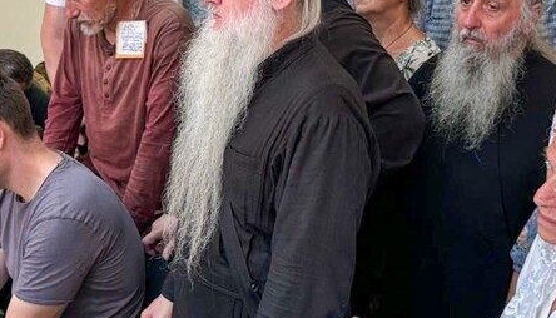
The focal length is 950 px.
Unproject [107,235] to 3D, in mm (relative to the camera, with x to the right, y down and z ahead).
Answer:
(-441, 199, 2440)

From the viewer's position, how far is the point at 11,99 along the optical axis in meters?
2.50

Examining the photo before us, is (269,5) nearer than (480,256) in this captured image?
Yes

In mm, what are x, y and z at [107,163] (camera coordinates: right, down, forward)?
(-565, 15, 3115)

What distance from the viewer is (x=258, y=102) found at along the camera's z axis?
1987 millimetres

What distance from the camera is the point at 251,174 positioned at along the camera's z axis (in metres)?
1.94

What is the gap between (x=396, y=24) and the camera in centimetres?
312

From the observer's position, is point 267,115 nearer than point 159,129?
Yes

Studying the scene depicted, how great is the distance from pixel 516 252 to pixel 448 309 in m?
0.29

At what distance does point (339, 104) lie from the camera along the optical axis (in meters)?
1.86

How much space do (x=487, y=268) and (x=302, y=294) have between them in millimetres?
758

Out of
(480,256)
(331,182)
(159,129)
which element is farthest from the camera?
(159,129)

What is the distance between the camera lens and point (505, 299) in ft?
7.95

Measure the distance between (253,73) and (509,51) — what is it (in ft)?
2.73

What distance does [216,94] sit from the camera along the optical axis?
2040 mm

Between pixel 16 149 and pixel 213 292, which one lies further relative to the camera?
pixel 16 149

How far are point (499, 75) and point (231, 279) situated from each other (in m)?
0.93

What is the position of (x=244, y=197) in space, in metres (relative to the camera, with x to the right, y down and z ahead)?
(-0.07, 0.08, 1.95)

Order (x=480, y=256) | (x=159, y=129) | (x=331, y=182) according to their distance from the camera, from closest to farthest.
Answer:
(x=331, y=182), (x=480, y=256), (x=159, y=129)

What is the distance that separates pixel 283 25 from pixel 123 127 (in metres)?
1.16

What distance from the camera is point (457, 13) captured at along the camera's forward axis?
8.59ft

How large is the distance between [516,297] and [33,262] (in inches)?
46.4

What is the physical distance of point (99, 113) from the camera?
3082 millimetres
